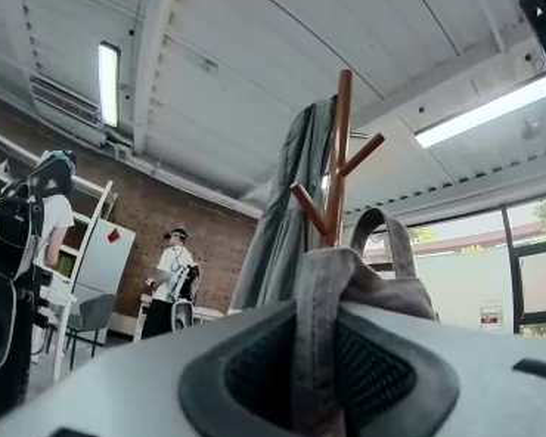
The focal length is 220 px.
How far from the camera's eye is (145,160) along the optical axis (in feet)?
10.732

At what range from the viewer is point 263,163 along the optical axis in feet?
10.123

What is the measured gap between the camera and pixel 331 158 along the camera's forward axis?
36.4cm

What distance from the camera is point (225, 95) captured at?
2.017m

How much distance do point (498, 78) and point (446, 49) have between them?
1.782 feet

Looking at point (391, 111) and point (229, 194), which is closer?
point (391, 111)

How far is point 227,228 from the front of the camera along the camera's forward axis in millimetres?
3882

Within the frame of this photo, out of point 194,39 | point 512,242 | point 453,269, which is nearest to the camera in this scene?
point 194,39

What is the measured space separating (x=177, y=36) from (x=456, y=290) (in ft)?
13.706

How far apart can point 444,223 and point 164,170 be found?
4325 millimetres

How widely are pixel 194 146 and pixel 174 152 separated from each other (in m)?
0.471

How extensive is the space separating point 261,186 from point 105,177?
2.453 metres

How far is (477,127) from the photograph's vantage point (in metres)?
1.473

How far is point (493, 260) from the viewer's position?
1.996 metres

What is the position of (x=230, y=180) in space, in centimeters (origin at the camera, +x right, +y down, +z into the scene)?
(-70.6, -61.7, 369.1)

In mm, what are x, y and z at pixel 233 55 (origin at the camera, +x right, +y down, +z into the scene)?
(-364, -1311, 1558)

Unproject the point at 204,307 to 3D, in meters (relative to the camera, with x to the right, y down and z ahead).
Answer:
(-1.065, 1.363, 3.345)

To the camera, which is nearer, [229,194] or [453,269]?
[453,269]

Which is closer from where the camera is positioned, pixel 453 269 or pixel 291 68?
pixel 291 68

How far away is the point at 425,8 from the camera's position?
2.633 ft

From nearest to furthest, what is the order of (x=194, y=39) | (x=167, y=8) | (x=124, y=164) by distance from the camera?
(x=167, y=8), (x=194, y=39), (x=124, y=164)

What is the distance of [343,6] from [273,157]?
198.8 cm

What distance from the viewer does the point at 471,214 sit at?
7.842 ft
